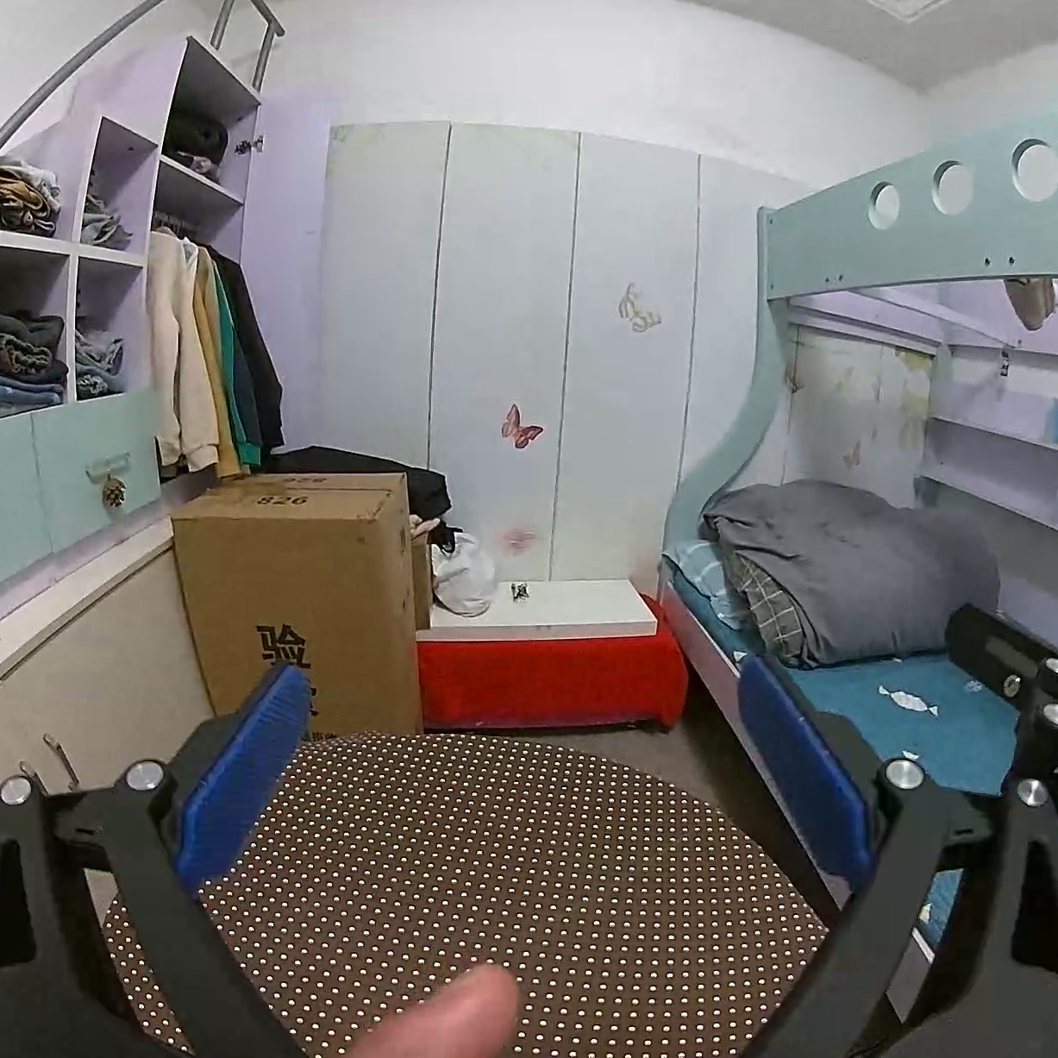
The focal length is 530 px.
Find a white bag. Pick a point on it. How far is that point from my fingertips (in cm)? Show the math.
Where the fingertips would meet: at (519, 651), depth: about 13.1 cm
White bag: at (466, 577), depth: about 143.4 cm
Forward = object depth - fingertip depth = 143.4 - 13.1 = 130.3 cm
Right of the fingertips: about -14.7 cm
Down from the fingertips: about 14.0 cm
Straight-line distance = sqrt(forward^2 + right^2 + down^2) = sqrt(130.3^2 + (-14.7)^2 + 14.0^2) = 131.9 cm
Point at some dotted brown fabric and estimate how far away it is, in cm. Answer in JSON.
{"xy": [399, 861], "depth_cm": 36.4}
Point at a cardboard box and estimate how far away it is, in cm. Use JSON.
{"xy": [294, 569], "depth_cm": 88.8}
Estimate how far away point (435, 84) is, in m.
1.225
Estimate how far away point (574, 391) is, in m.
1.545
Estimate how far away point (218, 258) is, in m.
1.094
